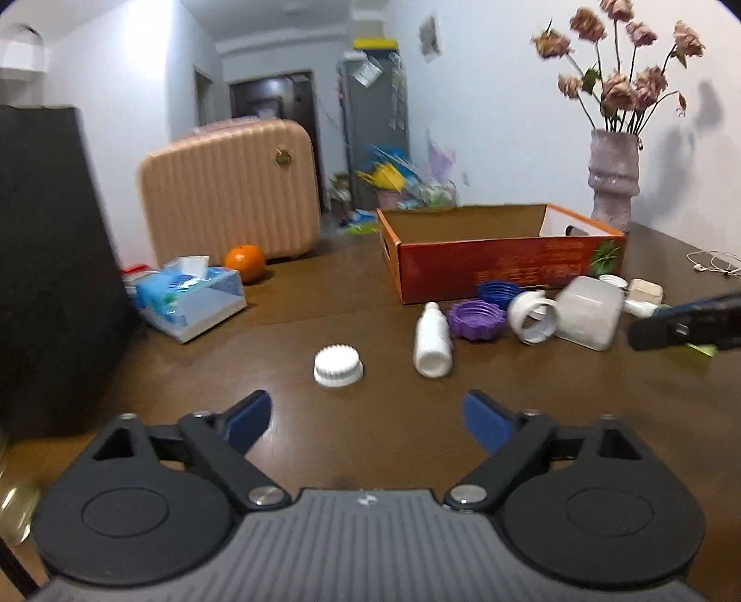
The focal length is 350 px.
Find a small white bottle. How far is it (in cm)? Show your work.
Position in the image: (433, 352)
Opposite edges: (415, 340), (450, 340)
Apparent span = 450 - 415 = 35 px
True span ≈ 2.8 cm
Depth = focal length × true span / apparent span = 350 × 2.8 / 35 = 28.0 cm
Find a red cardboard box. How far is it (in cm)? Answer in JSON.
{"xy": [438, 253], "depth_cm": 36.2}
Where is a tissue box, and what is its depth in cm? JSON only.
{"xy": [178, 304], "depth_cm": 33.2}
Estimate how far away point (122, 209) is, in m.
2.205
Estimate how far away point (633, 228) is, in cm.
67.7
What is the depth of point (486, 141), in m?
1.560
